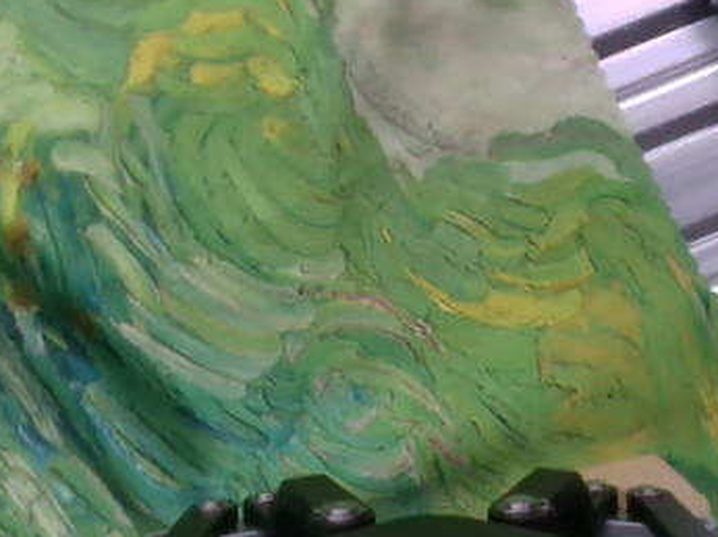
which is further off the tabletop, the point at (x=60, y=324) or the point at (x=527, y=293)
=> point at (x=60, y=324)
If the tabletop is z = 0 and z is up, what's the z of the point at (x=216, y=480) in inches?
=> 0.7
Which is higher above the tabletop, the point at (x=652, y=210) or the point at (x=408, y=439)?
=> point at (x=408, y=439)
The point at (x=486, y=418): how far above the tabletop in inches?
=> 0.7
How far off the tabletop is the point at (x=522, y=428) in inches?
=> 0.7
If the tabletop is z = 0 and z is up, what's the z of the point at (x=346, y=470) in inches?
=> 0.9
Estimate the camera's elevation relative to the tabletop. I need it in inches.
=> 13.7
